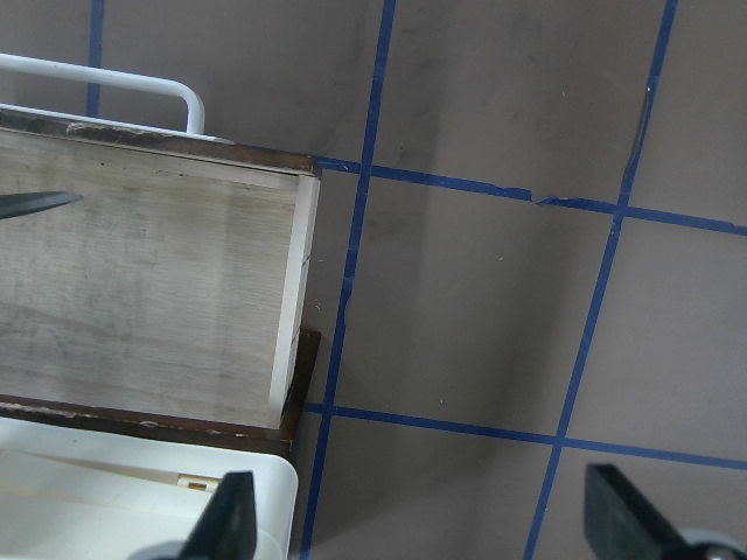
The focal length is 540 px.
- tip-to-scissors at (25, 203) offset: Left: 10 in; up: 4 in; forward: 8 in
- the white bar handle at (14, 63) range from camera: 13 in
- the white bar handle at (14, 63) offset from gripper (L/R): Left: 9 in
